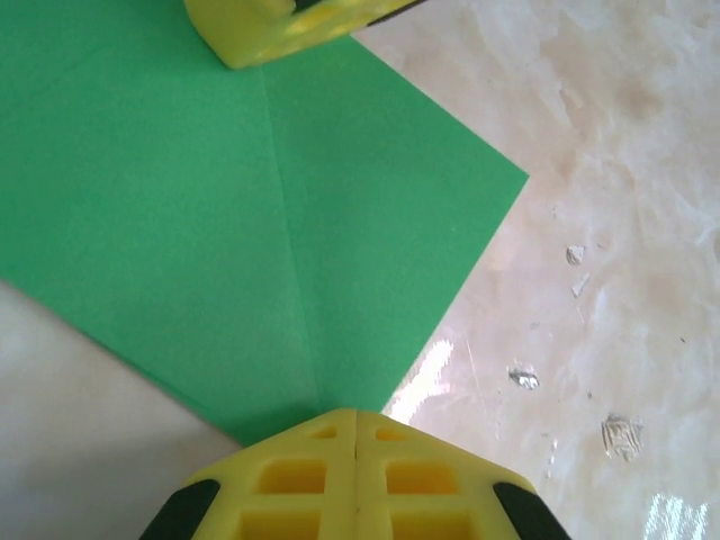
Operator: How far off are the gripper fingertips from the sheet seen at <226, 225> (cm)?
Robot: Roughly 5 centimeters
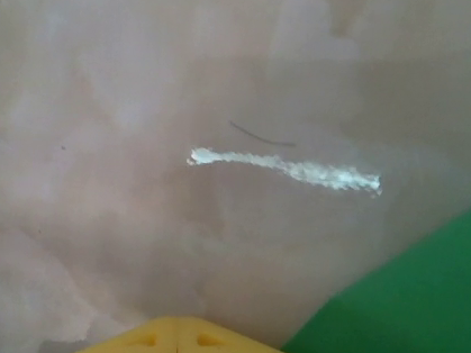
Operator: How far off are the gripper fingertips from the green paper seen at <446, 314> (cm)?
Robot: Roughly 5 centimeters
